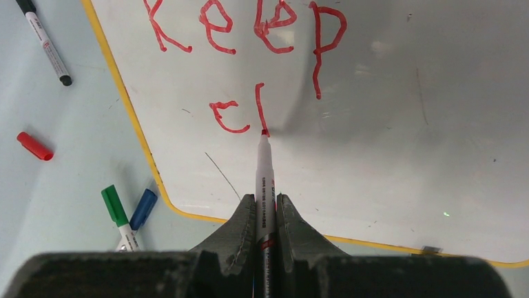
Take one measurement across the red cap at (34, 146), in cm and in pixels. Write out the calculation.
Physical span ≈ 4.5 cm
Endpoints: (18, 134), (50, 159)
Span in the image = √((50 - 18)² + (159 - 134)²) = 41 px
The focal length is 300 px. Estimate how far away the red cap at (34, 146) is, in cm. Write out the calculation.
Distance from the camera = focal length × physical span / span in the image = 300 × 4.5 / 41 = 32.9 cm
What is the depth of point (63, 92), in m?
0.331
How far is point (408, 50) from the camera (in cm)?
13.8
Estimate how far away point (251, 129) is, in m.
0.189
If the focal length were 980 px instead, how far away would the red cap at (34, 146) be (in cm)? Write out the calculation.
Distance from the camera = focal length × physical span / span in the image = 980 × 4.5 / 41 = 107.6 cm
